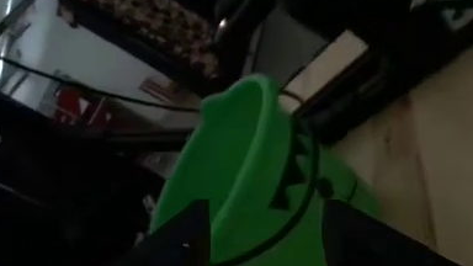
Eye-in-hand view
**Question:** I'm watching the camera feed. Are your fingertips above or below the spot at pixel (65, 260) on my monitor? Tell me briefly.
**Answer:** In the image, the fingertips are above the spot at pixel (65, 260).

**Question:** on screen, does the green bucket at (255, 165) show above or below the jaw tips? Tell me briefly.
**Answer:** In the image, the green bucket at (255, 165) is above the jaw tips.

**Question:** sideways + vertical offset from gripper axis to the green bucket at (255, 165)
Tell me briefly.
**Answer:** It's 3 millimeters right and 35 millimeters down.

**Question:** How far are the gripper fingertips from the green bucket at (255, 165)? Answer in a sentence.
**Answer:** The distance separating the green bucket from the fingertips is 121 millimeters.

